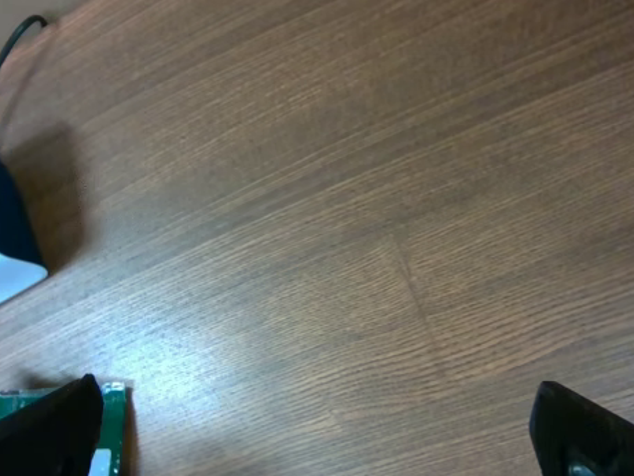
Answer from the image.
Would you say the spot at pixel <601, 150> or the spot at pixel <127, 21> is farther from the camera?
Options: the spot at pixel <601, 150> | the spot at pixel <127, 21>
-> the spot at pixel <127, 21>
How far would I have to move to get from the spot at pixel <182, 401> to the spot at pixel <127, 21> in a straight line?
Options: 2.7 in | 5.6 in | 24.5 in | 11.8 in
-> 11.8 in
Tell me which of the spot at pixel <182, 401> and the spot at pixel <79, 461> sits nearer to the lens.
Options: the spot at pixel <182, 401> | the spot at pixel <79, 461>
-> the spot at pixel <79, 461>
